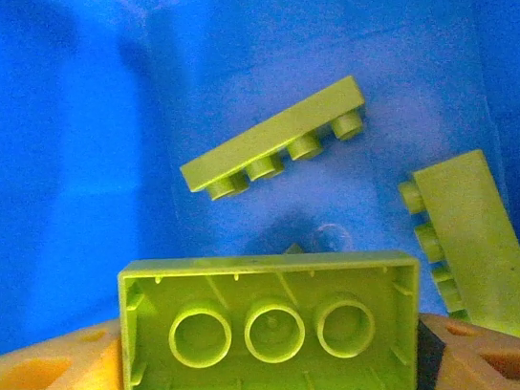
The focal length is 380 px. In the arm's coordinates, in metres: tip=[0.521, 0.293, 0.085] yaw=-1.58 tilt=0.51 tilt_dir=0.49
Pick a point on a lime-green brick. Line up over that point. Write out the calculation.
Lime-green brick: pixel (254, 384)
Where the gripper would land: (274, 336)
Offset right in the image ≈ -0.003 m
Offset up in the image ≈ -0.007 m
Image right, in the arm's axes = (cos(yaw), sin(yaw)) = (cos(-1.58), sin(-1.58)) = (-0.009, -1.000)
Image up, in the arm's axes = (-sin(yaw), cos(yaw)) = (1.000, -0.009)
Move = offset right × image right + offset up × image up = -0.003 × (-0.009, -1.000) + (-0.007) × (1.000, -0.009) = (-0.007, 0.003) m
New position = tip + move = (0.521, 0.293) + (-0.007, 0.003) = (0.514, 0.296) m
Length of the move = √((-0.007)² + 0.003²) = 0.008 m
Already lined up (within 0.02 m)? 0.008 < 0.02, so yes
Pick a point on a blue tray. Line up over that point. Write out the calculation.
Blue tray: pixel (54, 155)
Where the gripper would land: (274, 336)
Offset right in the image ≈ -0.071 m
Offset up in the image ≈ 0.047 m
Image right, in the arm's axes = (cos(yaw), sin(yaw)) = (cos(-1.58), sin(-1.58)) = (-0.009, -1.000)
Image up, in the arm's axes = (-sin(yaw), cos(yaw)) = (1.000, -0.009)
Move = offset right × image right + offset up × image up = -0.071 × (-0.009, -1.000) + 0.047 × (1.000, -0.009) = (0.048, 0.071) m
New position = tip + move = (0.521, 0.293) + (0.048, 0.071) = (0.569, 0.364) m
Length of the move = √(0.048² + 0.071²) = 0.086 m
Already lined up (within 0.02 m)? 0.086 ≥ 0.02, so no
